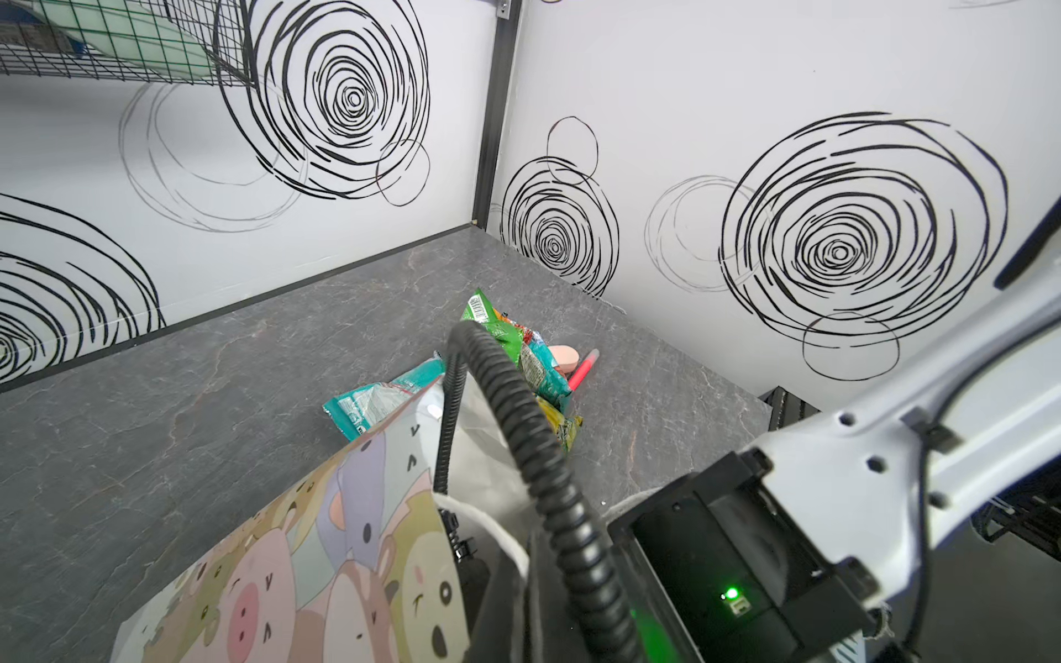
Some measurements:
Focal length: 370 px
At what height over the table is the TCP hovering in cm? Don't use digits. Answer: thirty centimetres
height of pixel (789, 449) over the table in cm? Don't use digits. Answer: twenty-nine centimetres
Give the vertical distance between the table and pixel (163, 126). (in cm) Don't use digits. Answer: twenty-one centimetres
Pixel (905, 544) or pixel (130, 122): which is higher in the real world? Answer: pixel (905, 544)
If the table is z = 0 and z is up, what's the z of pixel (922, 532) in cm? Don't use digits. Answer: twenty-nine centimetres
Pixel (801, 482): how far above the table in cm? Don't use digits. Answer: twenty-eight centimetres
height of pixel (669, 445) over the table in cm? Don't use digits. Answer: zero centimetres
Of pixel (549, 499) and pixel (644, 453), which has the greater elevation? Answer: pixel (549, 499)
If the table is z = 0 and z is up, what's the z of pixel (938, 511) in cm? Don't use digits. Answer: thirty centimetres
